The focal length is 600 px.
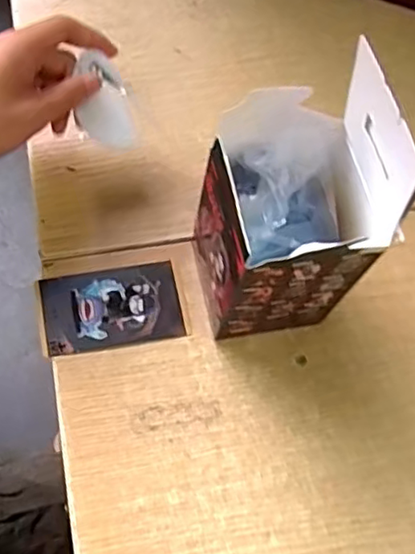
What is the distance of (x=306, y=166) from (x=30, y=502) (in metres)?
0.365

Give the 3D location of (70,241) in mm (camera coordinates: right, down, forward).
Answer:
(-100, -25, 427)

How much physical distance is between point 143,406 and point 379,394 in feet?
0.511

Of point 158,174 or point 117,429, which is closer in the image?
point 117,429

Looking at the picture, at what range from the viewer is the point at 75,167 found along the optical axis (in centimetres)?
45.1

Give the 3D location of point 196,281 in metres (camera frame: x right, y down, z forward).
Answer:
(-0.010, 0.004, 0.432)

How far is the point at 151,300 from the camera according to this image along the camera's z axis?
41.8cm

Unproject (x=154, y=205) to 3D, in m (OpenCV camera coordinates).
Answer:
(-0.041, -0.052, 0.446)

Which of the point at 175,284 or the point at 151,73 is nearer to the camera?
the point at 175,284

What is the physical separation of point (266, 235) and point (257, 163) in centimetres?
4.0

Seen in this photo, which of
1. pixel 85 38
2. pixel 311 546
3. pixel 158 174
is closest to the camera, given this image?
pixel 311 546

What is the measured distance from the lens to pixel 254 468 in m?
0.384

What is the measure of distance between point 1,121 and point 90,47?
9.6cm

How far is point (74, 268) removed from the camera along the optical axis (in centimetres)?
42.0

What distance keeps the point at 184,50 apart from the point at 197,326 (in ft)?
0.777

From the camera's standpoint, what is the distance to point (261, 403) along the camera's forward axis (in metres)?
0.401

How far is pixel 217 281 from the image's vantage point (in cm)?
37.1

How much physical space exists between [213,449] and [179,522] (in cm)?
5.0

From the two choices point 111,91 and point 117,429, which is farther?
point 111,91

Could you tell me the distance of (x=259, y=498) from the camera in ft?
1.239

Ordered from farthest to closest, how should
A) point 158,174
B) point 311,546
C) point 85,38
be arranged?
point 158,174
point 85,38
point 311,546

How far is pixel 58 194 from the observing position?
440 mm

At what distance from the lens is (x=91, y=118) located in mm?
422
